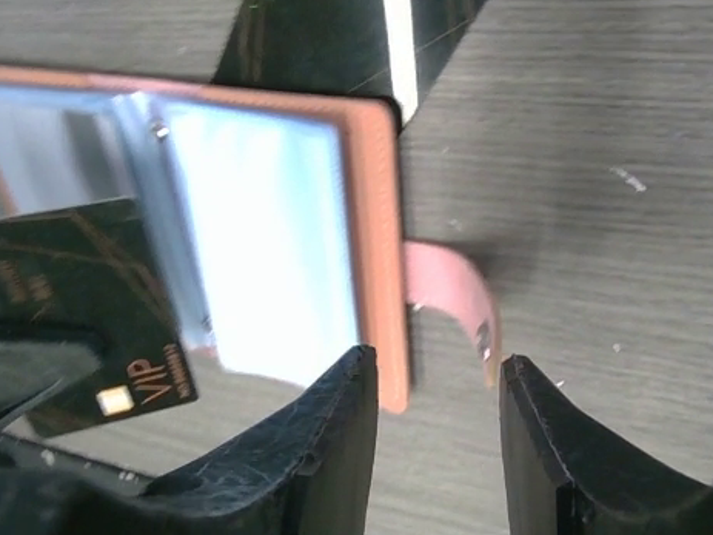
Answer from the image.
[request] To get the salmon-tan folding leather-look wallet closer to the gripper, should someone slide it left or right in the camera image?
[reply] right
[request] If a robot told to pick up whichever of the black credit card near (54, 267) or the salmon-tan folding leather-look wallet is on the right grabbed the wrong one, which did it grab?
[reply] the black credit card
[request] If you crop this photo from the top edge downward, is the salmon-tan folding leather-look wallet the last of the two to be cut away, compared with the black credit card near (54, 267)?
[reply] no
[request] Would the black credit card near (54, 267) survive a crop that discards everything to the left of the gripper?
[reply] no
